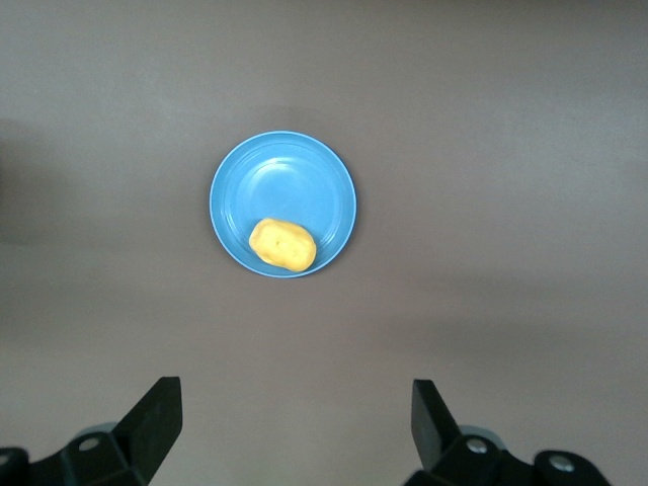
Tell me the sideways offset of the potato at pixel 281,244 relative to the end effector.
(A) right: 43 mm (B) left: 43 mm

B

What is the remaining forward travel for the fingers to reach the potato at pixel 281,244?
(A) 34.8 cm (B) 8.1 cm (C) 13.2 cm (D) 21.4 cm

A

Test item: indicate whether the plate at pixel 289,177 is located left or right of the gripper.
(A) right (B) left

B

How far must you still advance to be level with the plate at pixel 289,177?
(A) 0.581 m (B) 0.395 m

B

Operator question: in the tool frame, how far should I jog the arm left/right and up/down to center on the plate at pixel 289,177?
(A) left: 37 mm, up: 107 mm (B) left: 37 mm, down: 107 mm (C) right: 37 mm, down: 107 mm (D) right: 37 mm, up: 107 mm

A

